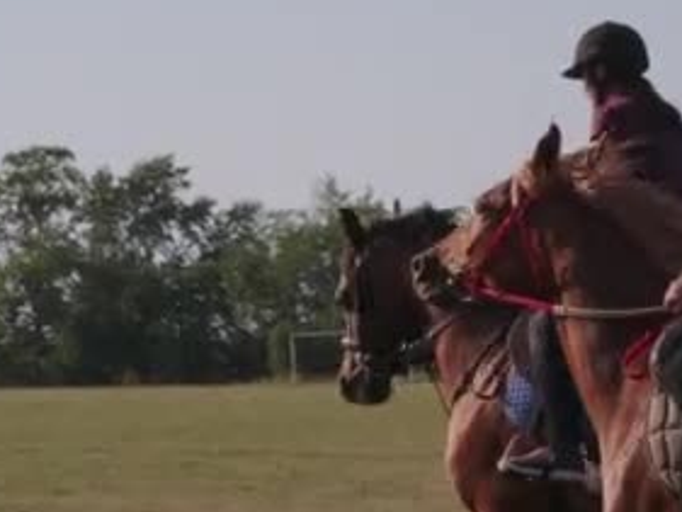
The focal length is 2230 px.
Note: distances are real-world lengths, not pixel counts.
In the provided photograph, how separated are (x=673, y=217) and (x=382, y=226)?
496 cm

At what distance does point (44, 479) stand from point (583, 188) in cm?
3505

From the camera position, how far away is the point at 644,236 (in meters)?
8.27

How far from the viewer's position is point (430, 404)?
249 feet

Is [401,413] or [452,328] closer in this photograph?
[452,328]

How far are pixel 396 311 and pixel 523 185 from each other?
15.3ft

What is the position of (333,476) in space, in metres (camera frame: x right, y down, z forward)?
(-0.14, 4.20, 42.38)

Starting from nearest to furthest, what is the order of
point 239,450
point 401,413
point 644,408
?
1. point 644,408
2. point 239,450
3. point 401,413

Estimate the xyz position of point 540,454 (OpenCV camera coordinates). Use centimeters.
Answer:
(98, 98, 1094)

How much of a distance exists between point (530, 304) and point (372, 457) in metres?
39.4

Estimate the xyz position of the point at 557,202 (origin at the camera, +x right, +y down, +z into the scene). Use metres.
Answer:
(0.81, -0.20, 8.40)

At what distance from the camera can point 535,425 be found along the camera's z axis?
11.1 m

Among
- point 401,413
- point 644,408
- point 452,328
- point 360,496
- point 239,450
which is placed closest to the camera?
point 644,408

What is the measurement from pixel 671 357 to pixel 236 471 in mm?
36807

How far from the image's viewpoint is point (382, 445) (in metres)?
52.1

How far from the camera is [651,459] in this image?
7689 mm

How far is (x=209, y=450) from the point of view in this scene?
51537 mm

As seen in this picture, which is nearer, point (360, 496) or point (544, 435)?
point (544, 435)

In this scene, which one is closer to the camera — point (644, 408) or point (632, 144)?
point (644, 408)

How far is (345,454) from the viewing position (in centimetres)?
4903

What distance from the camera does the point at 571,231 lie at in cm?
839

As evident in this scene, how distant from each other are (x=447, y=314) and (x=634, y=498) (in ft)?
14.7

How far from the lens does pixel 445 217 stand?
13176 millimetres
